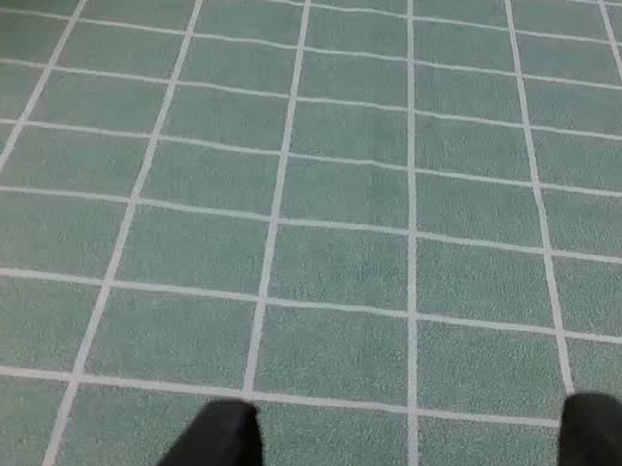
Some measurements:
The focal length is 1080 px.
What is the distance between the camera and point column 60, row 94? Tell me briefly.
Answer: I'd estimate 42.2 cm.
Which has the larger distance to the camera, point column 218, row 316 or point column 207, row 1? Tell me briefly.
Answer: Point column 207, row 1 is the farther one.
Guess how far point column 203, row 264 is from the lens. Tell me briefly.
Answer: Looks like 35.3 cm.
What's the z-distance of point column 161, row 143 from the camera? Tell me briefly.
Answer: The camera is 40.2 cm from point column 161, row 143.
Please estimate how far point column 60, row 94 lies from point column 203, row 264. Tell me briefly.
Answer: It's about 11.2 cm.
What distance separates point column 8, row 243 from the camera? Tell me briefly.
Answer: Close to 35.5 cm.
